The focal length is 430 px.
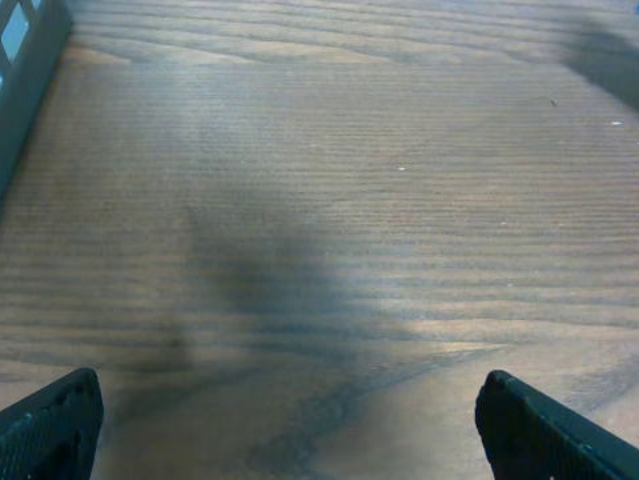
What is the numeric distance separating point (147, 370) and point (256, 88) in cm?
16.5

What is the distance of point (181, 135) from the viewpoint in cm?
22.6

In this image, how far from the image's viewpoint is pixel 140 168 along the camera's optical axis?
0.697 ft

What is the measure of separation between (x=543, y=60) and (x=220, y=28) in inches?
8.38

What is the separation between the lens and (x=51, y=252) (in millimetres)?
185

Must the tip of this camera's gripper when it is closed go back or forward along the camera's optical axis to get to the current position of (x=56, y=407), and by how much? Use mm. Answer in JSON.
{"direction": "back", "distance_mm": 20}

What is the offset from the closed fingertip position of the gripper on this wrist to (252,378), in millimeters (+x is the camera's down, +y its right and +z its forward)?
(22, -19, 79)

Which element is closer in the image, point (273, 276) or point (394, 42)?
point (273, 276)

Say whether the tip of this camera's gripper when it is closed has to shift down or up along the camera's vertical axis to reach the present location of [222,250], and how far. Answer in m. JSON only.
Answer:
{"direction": "up", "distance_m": 0.029}

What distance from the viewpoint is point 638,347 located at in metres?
0.206

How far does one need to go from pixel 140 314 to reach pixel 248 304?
4.6 cm

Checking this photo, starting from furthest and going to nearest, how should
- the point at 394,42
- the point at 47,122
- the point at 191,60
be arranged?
the point at 394,42
the point at 191,60
the point at 47,122

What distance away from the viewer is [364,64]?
0.890 feet

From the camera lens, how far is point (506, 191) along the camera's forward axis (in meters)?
0.239

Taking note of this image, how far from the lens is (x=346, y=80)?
262 millimetres

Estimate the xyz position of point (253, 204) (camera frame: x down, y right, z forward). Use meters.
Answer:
(-0.017, -0.033, 0.212)

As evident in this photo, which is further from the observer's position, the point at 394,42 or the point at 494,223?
the point at 394,42

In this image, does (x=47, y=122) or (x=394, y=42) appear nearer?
(x=47, y=122)

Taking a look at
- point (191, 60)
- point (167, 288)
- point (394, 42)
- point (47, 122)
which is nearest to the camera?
point (167, 288)

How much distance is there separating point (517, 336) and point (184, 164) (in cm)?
17.8

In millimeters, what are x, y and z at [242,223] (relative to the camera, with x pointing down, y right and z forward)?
(-8, -37, 207)

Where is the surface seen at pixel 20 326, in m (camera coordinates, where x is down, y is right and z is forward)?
(0.036, -0.124, 0.169)

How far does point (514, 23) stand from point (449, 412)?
0.271 m

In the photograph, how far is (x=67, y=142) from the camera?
21.4 cm

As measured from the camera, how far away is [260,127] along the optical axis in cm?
23.6

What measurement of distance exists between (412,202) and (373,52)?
0.113 meters

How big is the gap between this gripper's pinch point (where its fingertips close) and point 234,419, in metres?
0.083
